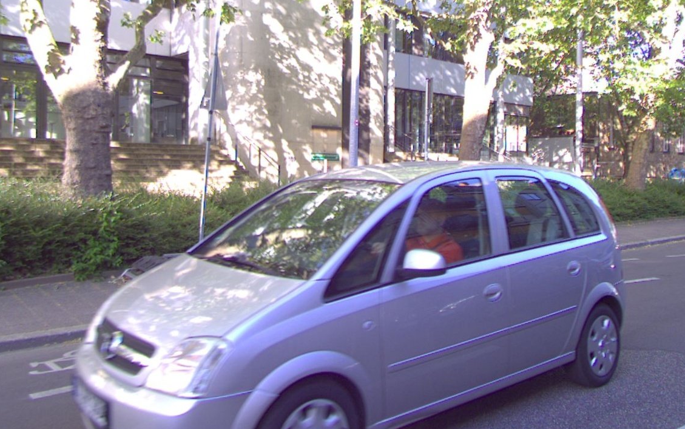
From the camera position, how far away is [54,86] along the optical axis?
8.42 meters

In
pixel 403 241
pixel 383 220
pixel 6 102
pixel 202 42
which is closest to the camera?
pixel 383 220

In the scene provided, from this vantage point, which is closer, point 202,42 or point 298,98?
point 202,42

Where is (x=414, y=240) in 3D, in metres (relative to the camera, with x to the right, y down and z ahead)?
(0.49, 0.16, 4.10)

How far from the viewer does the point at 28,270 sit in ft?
25.1

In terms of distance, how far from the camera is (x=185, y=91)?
22452 mm

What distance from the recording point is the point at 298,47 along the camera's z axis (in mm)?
19540

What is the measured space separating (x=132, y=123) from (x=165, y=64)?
5.56 meters

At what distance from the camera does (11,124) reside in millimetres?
21880

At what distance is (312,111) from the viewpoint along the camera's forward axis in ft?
65.8

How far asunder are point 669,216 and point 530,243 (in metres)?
17.5

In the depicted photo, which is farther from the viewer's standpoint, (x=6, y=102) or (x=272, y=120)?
(x=6, y=102)

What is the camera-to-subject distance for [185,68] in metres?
22.4

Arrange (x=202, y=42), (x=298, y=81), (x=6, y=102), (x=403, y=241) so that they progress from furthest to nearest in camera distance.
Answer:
(x=6, y=102) > (x=298, y=81) > (x=202, y=42) > (x=403, y=241)

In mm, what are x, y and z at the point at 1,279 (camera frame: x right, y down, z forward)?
(-4096, 749, 7280)

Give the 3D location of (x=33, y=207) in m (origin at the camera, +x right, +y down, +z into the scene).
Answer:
(-3.93, -0.09, 7.64)

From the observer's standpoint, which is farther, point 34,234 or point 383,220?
point 34,234

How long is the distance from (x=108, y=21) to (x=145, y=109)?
47.1ft

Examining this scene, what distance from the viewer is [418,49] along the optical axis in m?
30.5

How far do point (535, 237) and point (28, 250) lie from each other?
6.14 m

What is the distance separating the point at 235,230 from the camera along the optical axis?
4.15 meters

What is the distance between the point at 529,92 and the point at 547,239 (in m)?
34.7

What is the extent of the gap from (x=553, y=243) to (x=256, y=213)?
2.02 meters
